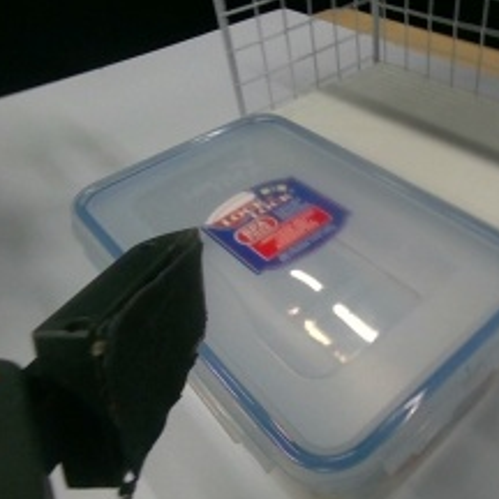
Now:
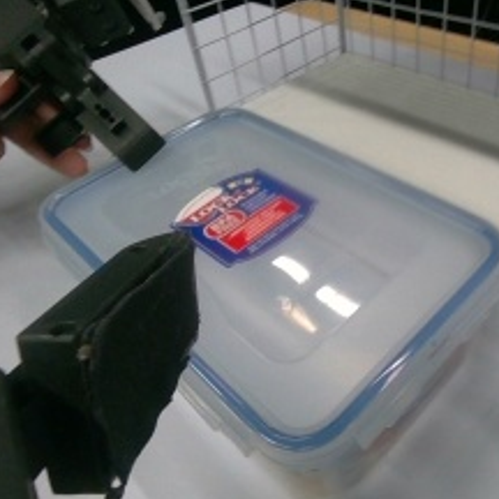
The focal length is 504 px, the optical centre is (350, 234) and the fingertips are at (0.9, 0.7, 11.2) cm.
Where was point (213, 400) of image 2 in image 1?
[236, 411]
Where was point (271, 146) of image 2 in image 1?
[305, 154]
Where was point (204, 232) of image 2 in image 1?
[235, 236]
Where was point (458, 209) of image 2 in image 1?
[496, 230]
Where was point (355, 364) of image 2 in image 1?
[384, 385]
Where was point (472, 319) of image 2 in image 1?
out of view
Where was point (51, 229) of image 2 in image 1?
[82, 224]
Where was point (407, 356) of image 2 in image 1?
[439, 380]
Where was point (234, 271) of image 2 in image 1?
[263, 278]
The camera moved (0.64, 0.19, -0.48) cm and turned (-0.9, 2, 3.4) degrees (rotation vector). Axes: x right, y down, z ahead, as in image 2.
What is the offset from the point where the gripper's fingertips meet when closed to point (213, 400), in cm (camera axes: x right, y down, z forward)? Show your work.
In image 1: (236, 411)
Lens distortion: small
With the camera's turn undone = (236, 411) rotated by (0.9, -2, -3.4) degrees = (229, 411)
Parallax in x = 229 - 213 = 16 px
Pixels from centre = 229 - 350 = -121 px
Depth = (focal length · move right - pixels from centre · move ahead) / parallax = (504 · 0.64 - (-121) · (-0.48)) / 16 = (322.56 - 58.08) / 16 = 264.48 / 16 = 16.5 cm
Right of the camera = (x - centre x) · depth / focal length = (213 - 350) · 16.5 / 504 = -4.5 cm
Down from the camera = (y - centre y) · depth / focal length = (400 - 234) · 16.5 / 504 = 5.4 cm
From the fingertips = (right, down, depth) - fingertips = (-4.5, 5.4, 16.5) - (0.9, 0.7, 11.2) = (-5.4, 4.7, 5.3) cm
Between the fingers? no
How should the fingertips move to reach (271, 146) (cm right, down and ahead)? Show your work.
In image 1: (305, 154)
Lens distortion: small
With the camera's turn undone = (305, 154) rotated by (0.9, -2, -3.4) degrees = (282, 149)
Parallax in x = 282 - 271 = 11 px
Pixels from centre = 282 - 350 = -68 px
Depth = (focal length · move right - pixels from centre · move ahead) / parallax = (504 · 0.64 - (-68) · (-0.48)) / 11 = (322.56 - 32.64) / 11 = 289.92 / 11 = 26.4 cm
Right of the camera = (x - centre x) · depth / focal length = (271 - 350) · 26.4 / 504 = -4.1 cm
Down from the camera = (y - centre y) · depth / focal length = (146 - 234) · 26.4 / 504 = -4.6 cm
From the fingertips = (right, down, depth) - fingertips = (-4.1, -4.6, 26.4) - (0.9, 0.7, 11.2) = (-5.0, -5.3, 15.2) cm
Between the fingers? no
